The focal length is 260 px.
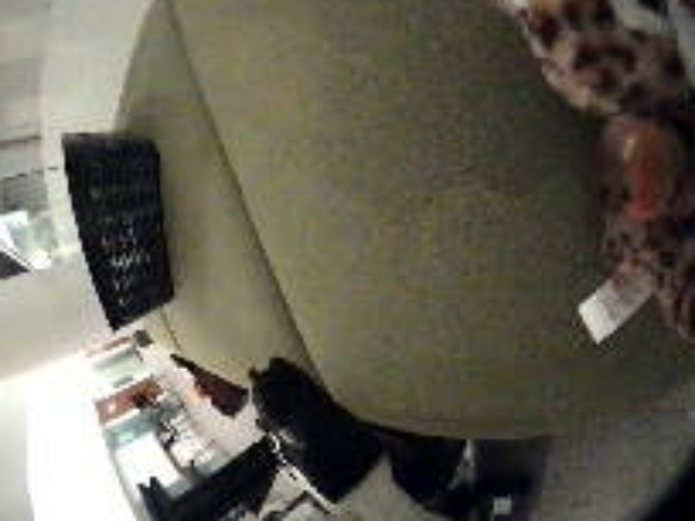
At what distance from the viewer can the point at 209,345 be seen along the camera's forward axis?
0.450 meters

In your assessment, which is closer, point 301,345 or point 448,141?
point 448,141

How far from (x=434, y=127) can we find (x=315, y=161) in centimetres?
8.9

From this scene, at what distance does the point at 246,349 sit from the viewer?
13.91 inches

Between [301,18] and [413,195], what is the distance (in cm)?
15.5

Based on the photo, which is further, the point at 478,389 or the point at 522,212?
the point at 478,389

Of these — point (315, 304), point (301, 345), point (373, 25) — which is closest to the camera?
point (373, 25)

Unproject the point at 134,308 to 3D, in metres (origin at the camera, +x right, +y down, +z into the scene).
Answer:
(-0.376, 0.104, 0.368)

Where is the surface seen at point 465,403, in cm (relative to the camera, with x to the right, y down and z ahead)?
(9.7, 11.5, 19.0)

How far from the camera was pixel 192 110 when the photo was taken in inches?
9.48

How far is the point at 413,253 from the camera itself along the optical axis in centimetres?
16.8

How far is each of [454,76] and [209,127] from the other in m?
0.250

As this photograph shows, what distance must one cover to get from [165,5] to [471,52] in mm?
455

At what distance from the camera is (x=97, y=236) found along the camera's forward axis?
26.0 centimetres

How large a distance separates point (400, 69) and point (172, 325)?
0.734m

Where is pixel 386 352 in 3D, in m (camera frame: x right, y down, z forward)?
(0.034, 0.076, 0.214)

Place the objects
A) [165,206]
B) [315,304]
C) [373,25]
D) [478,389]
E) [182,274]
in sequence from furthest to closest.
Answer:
[182,274]
[165,206]
[315,304]
[478,389]
[373,25]

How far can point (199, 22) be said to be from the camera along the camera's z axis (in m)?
0.184

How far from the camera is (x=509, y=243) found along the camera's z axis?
0.443ft

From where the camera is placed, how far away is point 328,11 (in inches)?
4.95

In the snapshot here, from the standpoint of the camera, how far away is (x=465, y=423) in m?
0.198

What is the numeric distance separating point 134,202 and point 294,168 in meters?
0.294

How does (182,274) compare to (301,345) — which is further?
(182,274)
